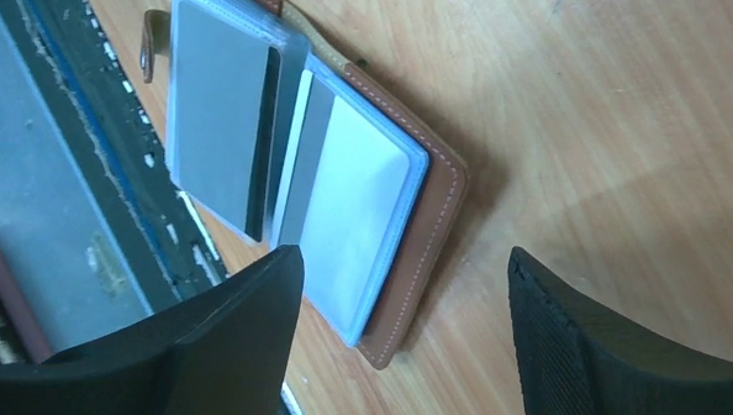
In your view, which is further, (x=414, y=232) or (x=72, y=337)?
(x=72, y=337)

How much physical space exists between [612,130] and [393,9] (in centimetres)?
7.6

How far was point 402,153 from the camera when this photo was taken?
15.5 centimetres

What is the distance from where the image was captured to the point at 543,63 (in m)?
0.132

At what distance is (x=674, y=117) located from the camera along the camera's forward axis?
114mm

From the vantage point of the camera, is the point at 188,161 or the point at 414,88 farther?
the point at 188,161

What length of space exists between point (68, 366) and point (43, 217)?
490 millimetres

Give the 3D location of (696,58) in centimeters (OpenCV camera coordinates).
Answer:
(7.2, -3.2, 10.7)

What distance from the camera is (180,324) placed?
0.094 metres

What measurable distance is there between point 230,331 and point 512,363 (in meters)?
0.108

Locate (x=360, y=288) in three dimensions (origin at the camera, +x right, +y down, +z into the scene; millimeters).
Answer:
(-1, 29, 191)

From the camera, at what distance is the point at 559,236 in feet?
0.477

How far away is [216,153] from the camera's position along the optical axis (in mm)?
224

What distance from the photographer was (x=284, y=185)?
0.209 metres

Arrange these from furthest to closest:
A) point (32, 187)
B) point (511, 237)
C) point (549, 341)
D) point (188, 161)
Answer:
point (32, 187) → point (188, 161) → point (511, 237) → point (549, 341)

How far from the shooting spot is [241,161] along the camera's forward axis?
8.45 inches

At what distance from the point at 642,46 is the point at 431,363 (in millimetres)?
135

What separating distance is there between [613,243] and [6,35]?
0.441m

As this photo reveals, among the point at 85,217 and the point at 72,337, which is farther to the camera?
the point at 72,337

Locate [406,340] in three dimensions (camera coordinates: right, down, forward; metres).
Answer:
(0.016, 0.051, 0.206)

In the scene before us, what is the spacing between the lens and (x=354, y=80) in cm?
16.7

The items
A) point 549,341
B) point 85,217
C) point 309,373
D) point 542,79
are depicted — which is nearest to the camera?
point 549,341

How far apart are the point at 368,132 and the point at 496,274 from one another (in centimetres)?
6.0
